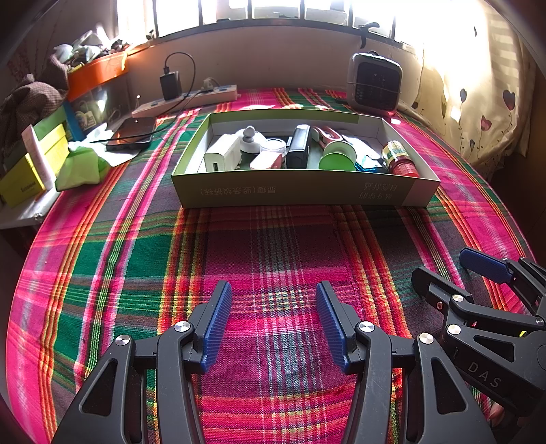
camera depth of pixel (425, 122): 390 millimetres.
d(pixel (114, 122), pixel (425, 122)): 853 millimetres.
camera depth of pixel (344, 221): 162 millimetres.
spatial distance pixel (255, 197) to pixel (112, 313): 143 millimetres.
